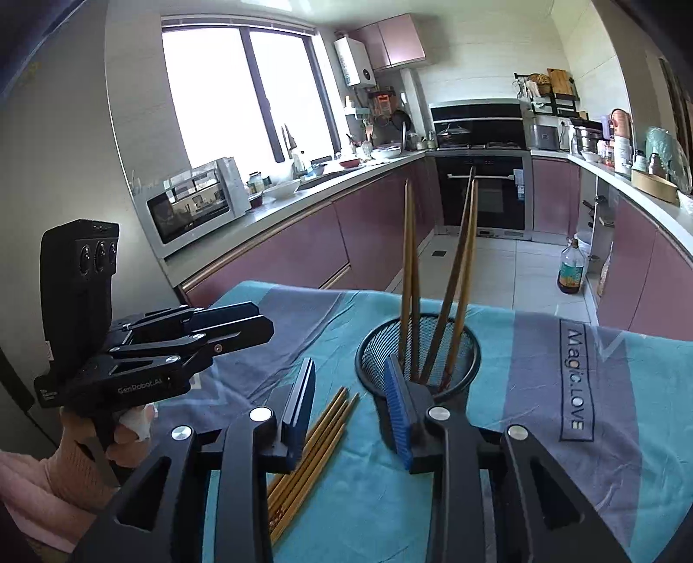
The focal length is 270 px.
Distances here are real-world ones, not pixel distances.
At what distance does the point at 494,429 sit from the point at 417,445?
0.581ft

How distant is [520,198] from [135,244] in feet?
7.820

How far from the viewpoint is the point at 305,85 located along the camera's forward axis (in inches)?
66.81

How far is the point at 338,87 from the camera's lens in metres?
1.789

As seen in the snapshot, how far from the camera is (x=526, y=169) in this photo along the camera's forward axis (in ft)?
5.082

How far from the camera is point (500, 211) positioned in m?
1.912

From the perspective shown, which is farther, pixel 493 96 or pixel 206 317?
pixel 493 96

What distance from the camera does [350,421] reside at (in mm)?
240

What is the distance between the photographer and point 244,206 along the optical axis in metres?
0.911

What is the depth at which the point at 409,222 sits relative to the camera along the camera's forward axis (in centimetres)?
20.4

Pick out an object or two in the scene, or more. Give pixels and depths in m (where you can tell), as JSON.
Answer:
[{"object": "oil bottle", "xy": [571, 271], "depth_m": 1.176}, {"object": "microwave", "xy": [195, 204], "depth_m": 0.755}, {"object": "black mesh cup", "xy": [381, 360]}]

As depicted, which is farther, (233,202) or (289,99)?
(289,99)

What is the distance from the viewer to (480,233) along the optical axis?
2.130 metres

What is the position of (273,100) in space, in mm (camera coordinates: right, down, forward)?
(-543, -1450, 1479)

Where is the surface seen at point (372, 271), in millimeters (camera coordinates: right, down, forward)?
(132, -156, 1441)

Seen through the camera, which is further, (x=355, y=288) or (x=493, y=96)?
(x=493, y=96)

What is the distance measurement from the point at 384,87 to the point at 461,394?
3.083m

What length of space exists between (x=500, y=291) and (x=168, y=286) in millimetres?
1658
